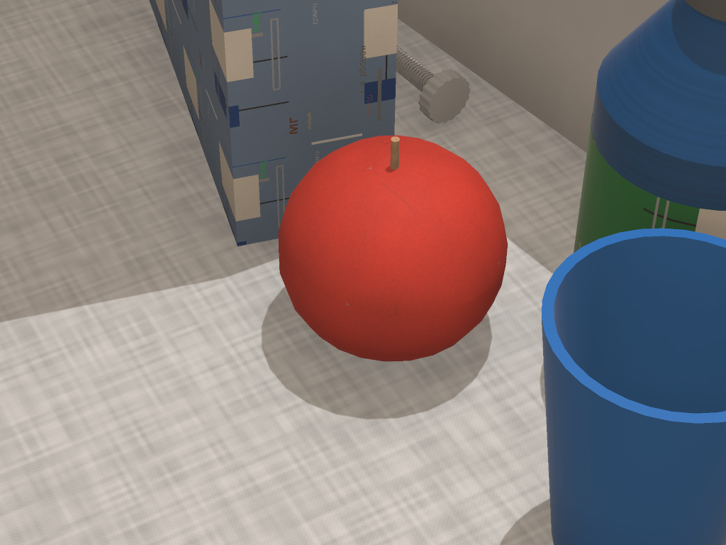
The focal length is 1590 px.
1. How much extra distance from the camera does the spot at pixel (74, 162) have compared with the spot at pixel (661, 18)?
0.148 m
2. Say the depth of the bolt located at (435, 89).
0.563 m
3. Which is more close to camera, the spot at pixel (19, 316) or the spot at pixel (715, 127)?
the spot at pixel (715, 127)
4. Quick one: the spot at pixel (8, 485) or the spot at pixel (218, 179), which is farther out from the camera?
the spot at pixel (218, 179)
